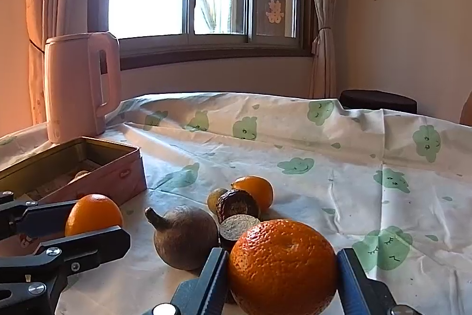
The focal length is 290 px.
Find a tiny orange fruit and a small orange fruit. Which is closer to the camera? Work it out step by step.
Tiny orange fruit: pixel (259, 189), depth ≈ 26.7 cm
Small orange fruit: pixel (283, 269), depth ≈ 10.1 cm
Comparison: 10.1 < 26.7
Closer to the camera: small orange fruit
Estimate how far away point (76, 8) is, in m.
0.82
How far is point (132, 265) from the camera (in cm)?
19.8
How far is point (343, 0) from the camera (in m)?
2.23
